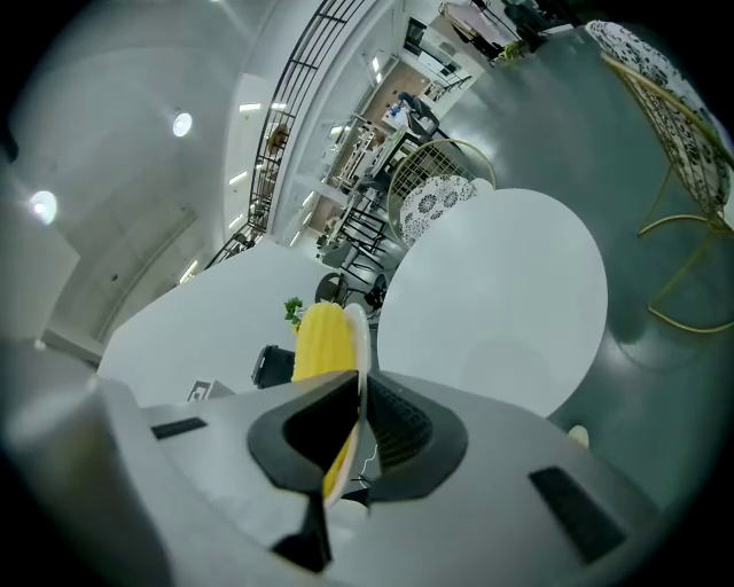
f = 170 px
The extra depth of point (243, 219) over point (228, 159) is 175 cm.
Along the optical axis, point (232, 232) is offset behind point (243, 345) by 311 cm.
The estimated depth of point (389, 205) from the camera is 88 cm.
